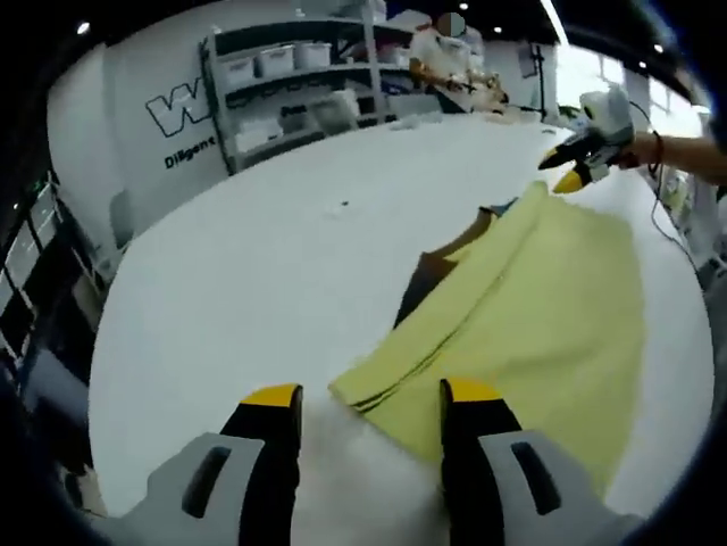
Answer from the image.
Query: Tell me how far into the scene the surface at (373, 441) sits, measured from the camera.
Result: 11 centimetres
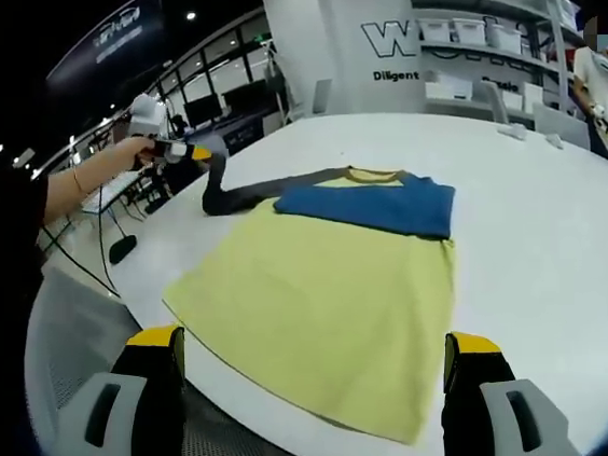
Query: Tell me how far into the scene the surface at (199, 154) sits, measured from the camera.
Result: 40 centimetres
